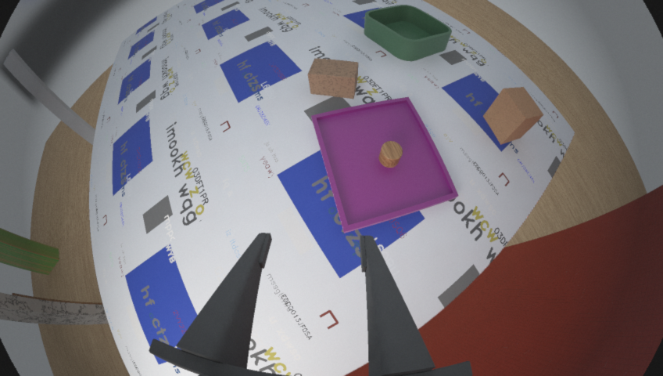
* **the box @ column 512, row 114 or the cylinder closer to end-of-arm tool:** cylinder
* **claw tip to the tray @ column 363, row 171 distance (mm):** 228
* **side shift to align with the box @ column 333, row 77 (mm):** right: 4
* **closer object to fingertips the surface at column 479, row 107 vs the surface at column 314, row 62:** surface at column 314, row 62
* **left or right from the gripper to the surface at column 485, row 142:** right
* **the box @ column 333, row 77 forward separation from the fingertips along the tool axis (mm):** 307
